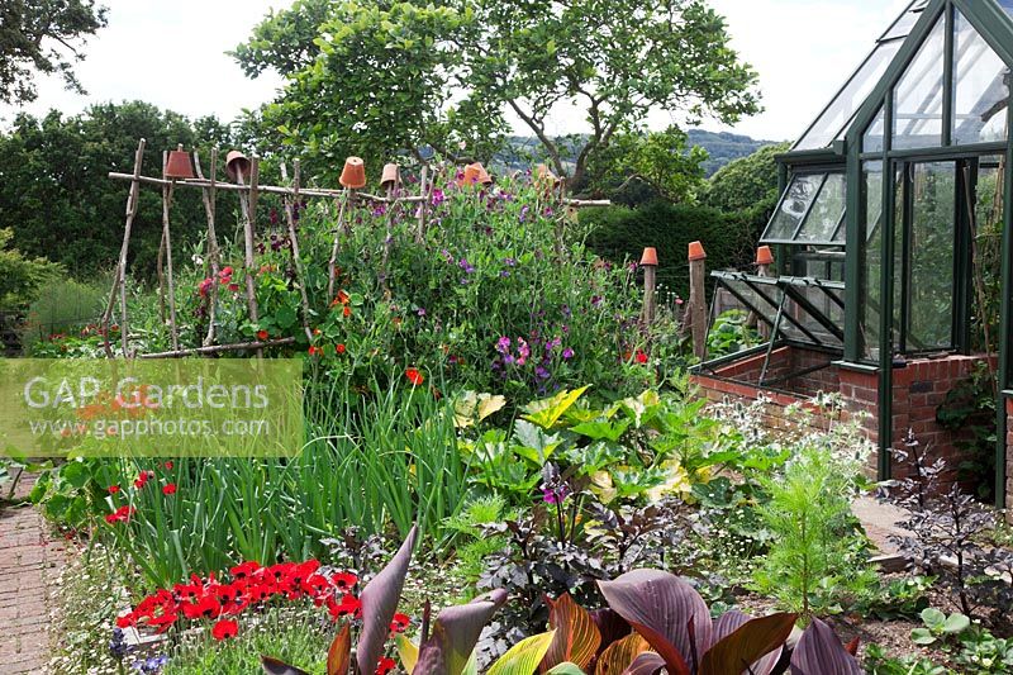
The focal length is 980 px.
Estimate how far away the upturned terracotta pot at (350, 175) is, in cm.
579.7
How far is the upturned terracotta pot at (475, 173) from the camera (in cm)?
666.0
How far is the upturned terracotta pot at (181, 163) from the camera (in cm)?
537.1
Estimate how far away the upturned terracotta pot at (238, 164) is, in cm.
563.7
